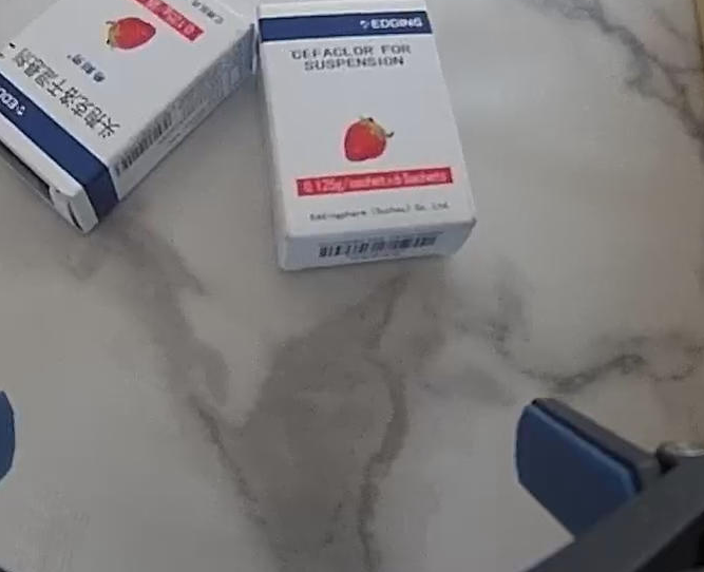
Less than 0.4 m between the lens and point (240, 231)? yep
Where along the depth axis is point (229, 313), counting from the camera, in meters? Somewhere near 0.25 m.
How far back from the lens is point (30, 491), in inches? Somewhere near 9 in.
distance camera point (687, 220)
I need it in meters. I'd estimate 0.28 m.
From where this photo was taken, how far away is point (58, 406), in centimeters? The camera is 23 cm from point (58, 406).
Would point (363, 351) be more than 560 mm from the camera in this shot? nope
